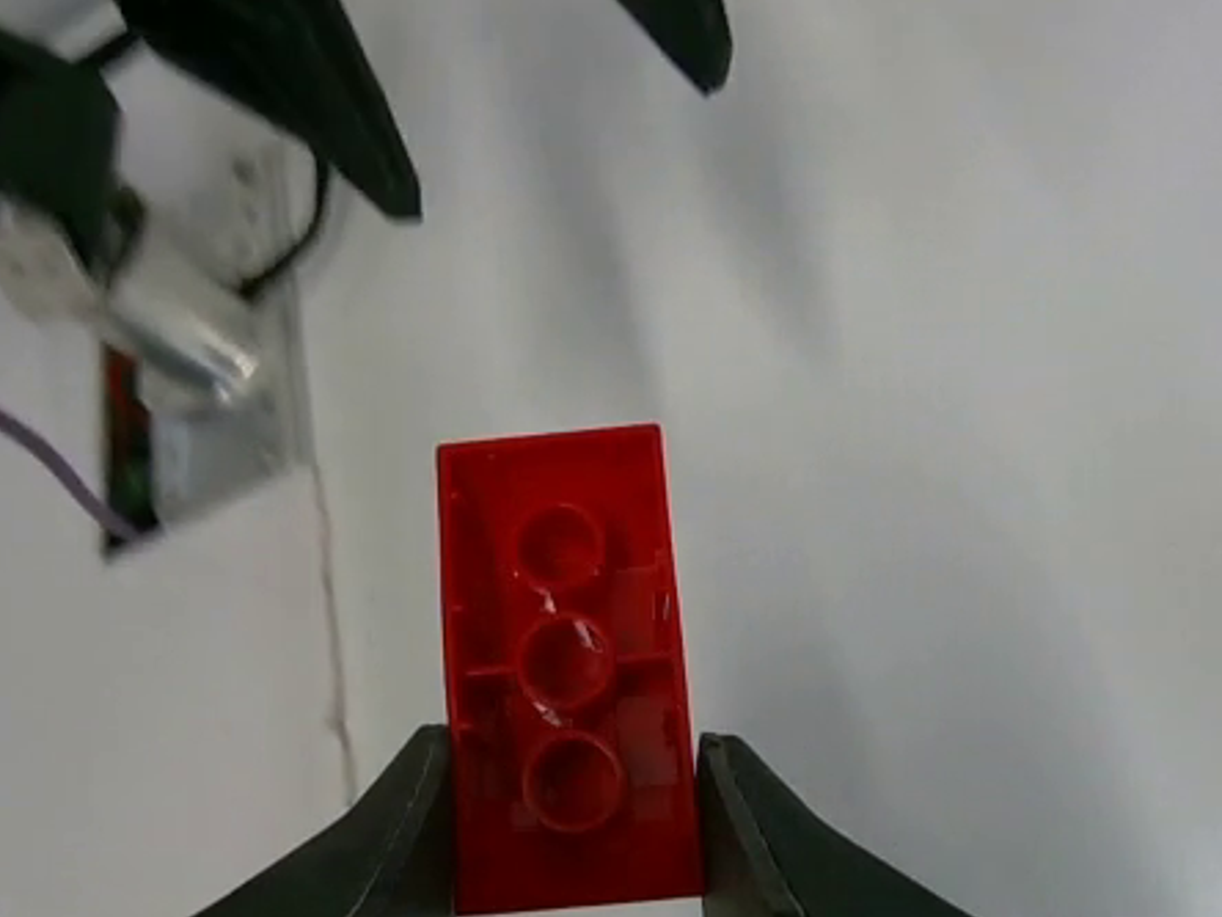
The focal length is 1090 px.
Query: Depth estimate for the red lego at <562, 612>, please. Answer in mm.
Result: The depth is 145mm.
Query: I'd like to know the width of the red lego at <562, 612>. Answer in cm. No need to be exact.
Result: Around 3cm, I'd say.
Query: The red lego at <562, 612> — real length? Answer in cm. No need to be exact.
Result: Best guess, 6cm.
